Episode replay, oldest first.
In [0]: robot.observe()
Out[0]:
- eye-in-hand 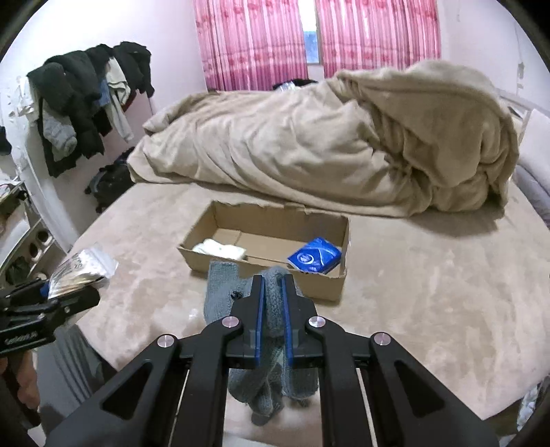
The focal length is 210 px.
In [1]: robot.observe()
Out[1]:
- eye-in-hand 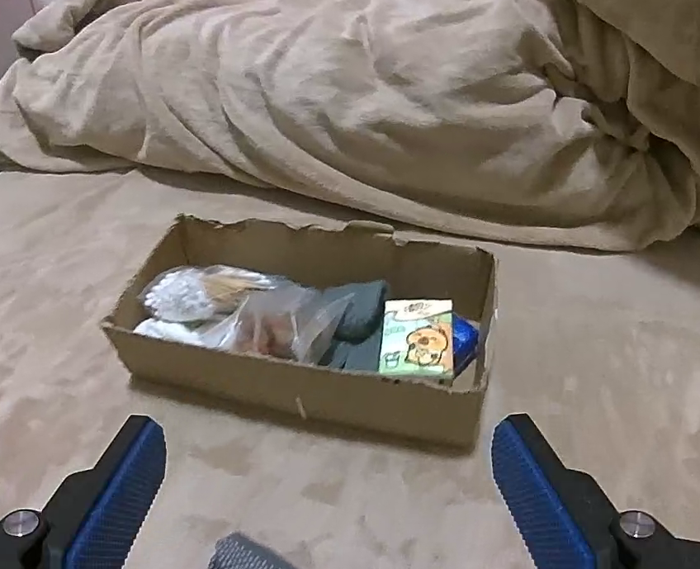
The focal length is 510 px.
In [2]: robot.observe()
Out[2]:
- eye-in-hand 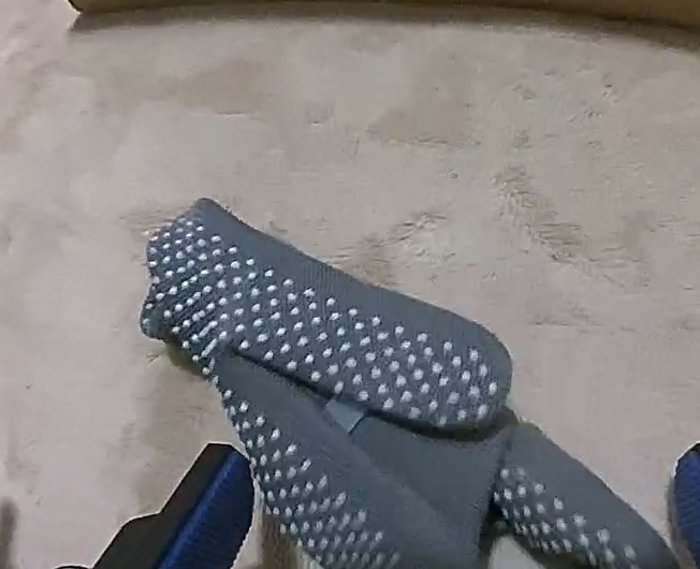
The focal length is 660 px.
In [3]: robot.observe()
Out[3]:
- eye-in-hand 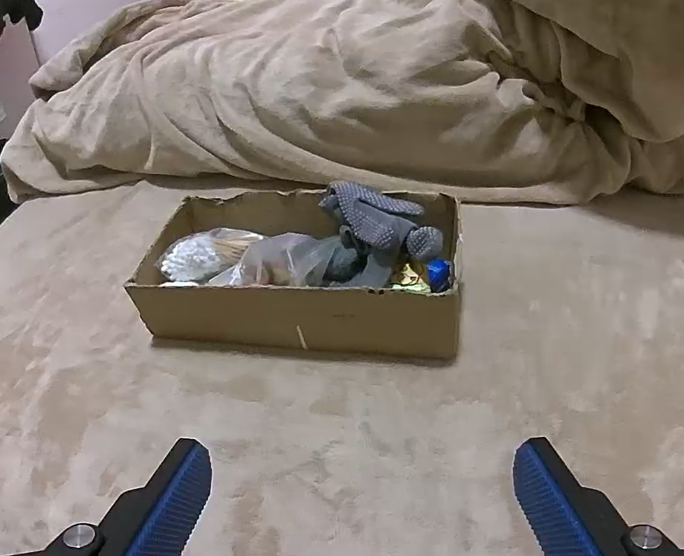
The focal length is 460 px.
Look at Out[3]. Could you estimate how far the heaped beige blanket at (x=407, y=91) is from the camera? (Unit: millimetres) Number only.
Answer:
432
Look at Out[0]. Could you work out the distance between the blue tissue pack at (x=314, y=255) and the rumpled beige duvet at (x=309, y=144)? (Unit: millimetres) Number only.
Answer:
231
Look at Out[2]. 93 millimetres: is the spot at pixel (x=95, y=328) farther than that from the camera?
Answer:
Yes
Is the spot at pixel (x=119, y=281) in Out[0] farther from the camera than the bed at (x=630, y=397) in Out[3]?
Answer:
Yes
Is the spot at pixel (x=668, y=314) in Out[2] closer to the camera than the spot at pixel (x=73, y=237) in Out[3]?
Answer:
Yes
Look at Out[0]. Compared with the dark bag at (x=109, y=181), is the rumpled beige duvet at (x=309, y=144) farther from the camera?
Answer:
No
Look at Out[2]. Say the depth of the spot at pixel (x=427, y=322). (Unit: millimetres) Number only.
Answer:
114
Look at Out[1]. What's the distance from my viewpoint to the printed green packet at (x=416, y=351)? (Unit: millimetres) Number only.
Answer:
307
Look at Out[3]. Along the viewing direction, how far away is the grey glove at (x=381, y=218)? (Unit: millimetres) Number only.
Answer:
330
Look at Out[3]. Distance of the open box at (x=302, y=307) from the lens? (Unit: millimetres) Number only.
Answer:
309
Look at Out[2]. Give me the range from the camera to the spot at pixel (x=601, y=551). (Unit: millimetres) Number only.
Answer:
94
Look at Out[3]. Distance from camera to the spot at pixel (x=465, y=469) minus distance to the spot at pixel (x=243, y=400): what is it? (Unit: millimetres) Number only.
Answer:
-56
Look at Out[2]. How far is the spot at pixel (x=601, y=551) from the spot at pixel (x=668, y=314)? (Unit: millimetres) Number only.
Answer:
58
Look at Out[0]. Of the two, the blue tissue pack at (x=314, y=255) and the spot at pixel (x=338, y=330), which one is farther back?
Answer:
blue tissue pack at (x=314, y=255)
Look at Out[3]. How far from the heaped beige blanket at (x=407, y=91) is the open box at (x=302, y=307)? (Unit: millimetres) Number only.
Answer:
258
